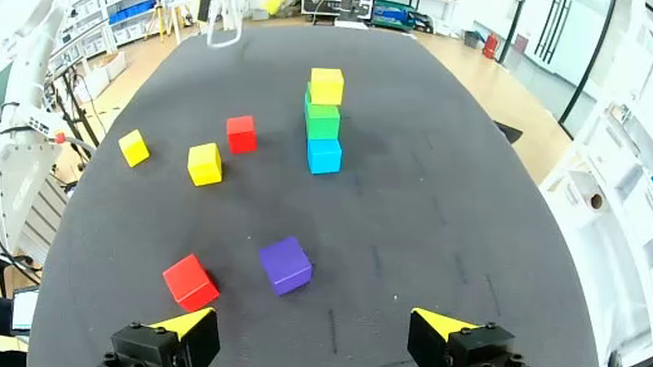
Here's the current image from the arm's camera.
- the purple cube at <288, 267> physical width: 1.2 inches.
- larger camera distance the end yellow cube at <134, 150> or the purple cube at <288, 267>: The end yellow cube.
